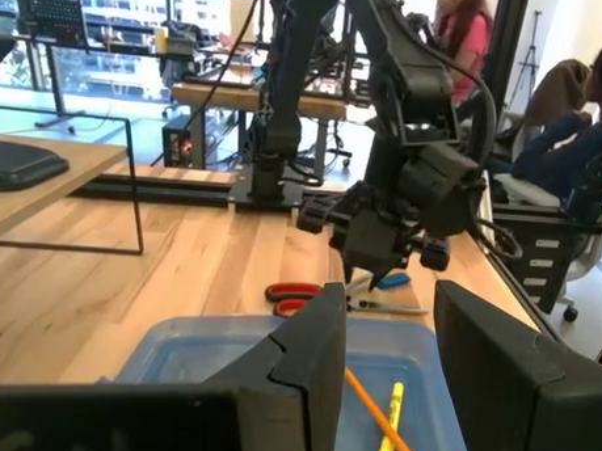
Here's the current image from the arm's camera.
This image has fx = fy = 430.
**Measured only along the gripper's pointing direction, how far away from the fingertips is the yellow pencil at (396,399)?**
Roughly 208 millimetres.

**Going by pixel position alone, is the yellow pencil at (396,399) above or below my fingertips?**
In the 2D image, the yellow pencil at (396,399) is below the fingertips.

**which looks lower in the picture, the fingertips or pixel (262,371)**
Pixel (262,371) is lower in the picture.

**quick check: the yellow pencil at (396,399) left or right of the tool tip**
It's right for the yellow pencil at (396,399).

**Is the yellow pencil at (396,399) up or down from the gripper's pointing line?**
Shift down.

